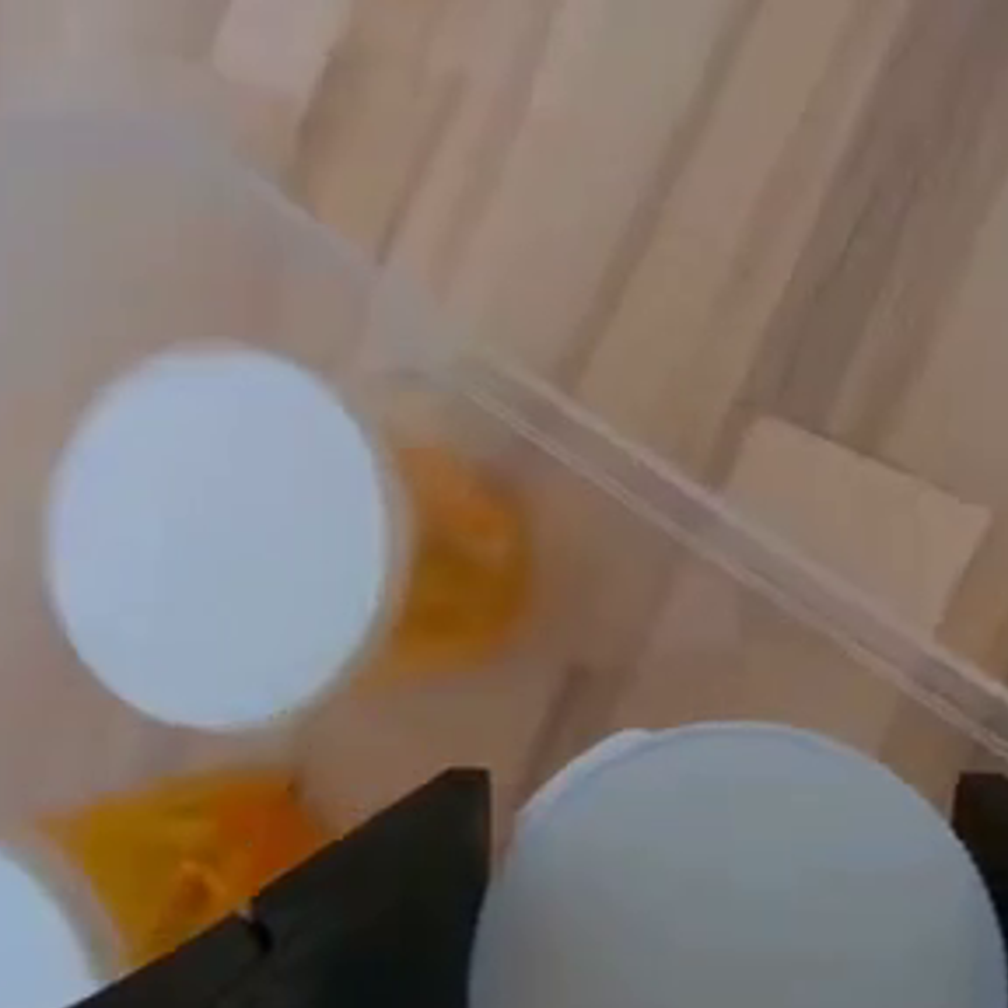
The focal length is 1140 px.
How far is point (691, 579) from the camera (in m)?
0.189
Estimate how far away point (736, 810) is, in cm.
9.1
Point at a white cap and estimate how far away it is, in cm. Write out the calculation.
Position in the image: (743, 992)
Edges: (474, 990), (1006, 990)
Size in pixels = 1006 − 474 = 532 px
Actual size ≈ 4.2 cm
Distance = focal length × actual size / size in pixels = 1140 × 4.2 / 532 = 9.0 cm
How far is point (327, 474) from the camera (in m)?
0.123
